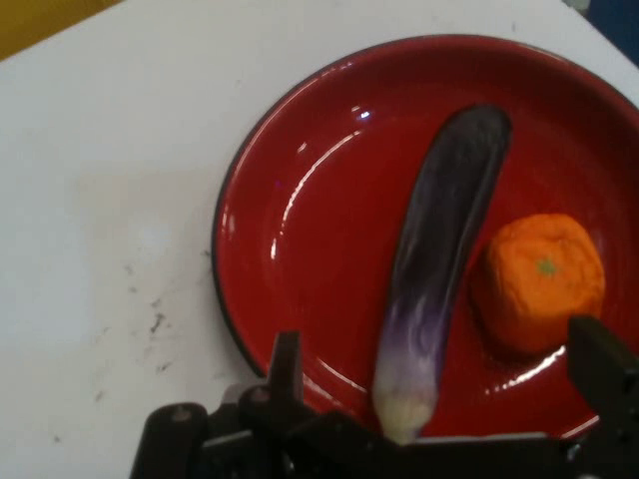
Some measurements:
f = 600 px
1. I'd like the distance from the camera to the point at (624, 388). Measure in metres. Return JSON.
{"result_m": 0.135}
2. I'd like the distance from the camera to the point at (5, 456). Measure in metres. Return JSON.
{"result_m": 0.320}
3. I'd like the distance from the camera to the point at (25, 332). Measure in metres. Return JSON.
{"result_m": 0.350}
4. I'd like the distance from the camera to the point at (94, 217). Measure in metres. Return JSON.
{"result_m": 0.379}
5. I'd like the distance from the camera to the point at (286, 66). Measure in metres. Return JSON.
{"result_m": 0.414}
6. I'd like the distance from the camera to the point at (321, 59). Measure in metres. Return JSON.
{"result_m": 0.413}
7. Checking: how far is the point at (154, 256) from my camera right now, in metres? Return JSON.
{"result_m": 0.362}
